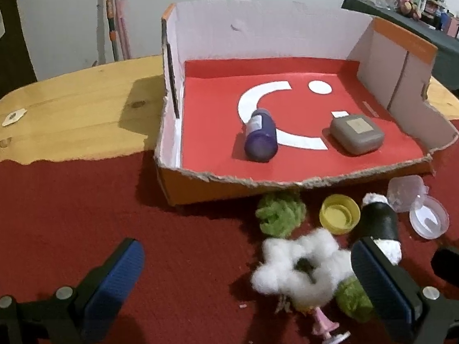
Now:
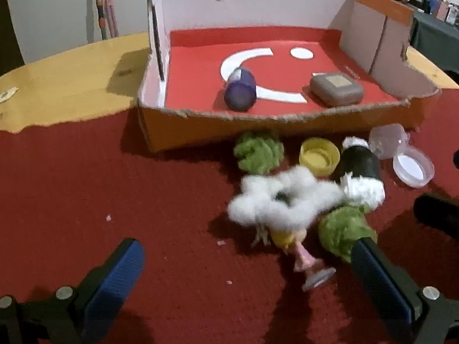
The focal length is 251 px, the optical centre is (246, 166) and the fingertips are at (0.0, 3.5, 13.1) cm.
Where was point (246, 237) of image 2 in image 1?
[268, 305]
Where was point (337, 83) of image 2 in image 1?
[358, 128]
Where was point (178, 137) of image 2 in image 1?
[198, 195]
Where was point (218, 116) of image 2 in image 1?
[241, 182]
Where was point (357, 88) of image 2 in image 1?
[378, 133]
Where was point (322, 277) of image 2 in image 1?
[337, 339]
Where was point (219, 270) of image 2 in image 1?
[242, 332]
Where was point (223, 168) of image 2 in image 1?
[244, 226]
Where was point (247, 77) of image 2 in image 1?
[268, 125]
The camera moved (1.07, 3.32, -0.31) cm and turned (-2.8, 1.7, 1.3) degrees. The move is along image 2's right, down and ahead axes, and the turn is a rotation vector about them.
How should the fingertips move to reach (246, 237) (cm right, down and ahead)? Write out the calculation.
Same point in image 1: (268, 305)
Lens distortion: too large to triangulate
Depth by eye ≈ 14.7 cm
Right of the camera = (x − centre x) × depth / focal length = (246 − 246) × 14.7 / 251 = 0.0 cm
Down from the camera = (y − centre y) × depth / focal length = (237 − 166) × 14.7 / 251 = 4.2 cm
From the fingertips = (right, down, depth) − fingertips = (0.0, 4.2, 14.7) − (0.0, 3.5, 13.1) = (0.0, 0.7, 1.6) cm
Between the fingers? maybe
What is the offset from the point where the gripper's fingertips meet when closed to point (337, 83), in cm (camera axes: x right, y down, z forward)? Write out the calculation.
Same point in image 1: (358, 128)
Lens distortion: too large to triangulate
Depth by eye ≈ 23.1 cm
Right of the camera ≈ 9.2 cm
Down from the camera ≈ -8.4 cm
From the fingertips = (right, down, depth) − fingertips = (9.2, -8.4, 23.1) − (0.0, 3.5, 13.1) = (9.2, -11.9, 10.0) cm
Between the fingers? no
